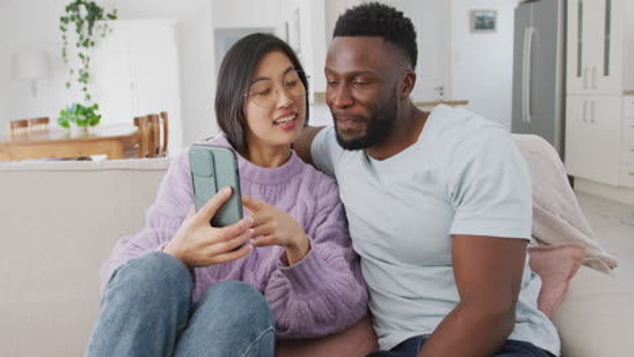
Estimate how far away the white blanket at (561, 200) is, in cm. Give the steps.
Opposite edges: (523, 133), (599, 271)
Physical size ≈ 39.5 cm
Size in pixels = sqrt((599 - 523)^2 + (271 - 133)^2) = 158 px
Focal length ≈ 640 px
Distance from the camera = focal length * physical size / size in pixels = 640 * 39.5 / 158 = 160.0 cm
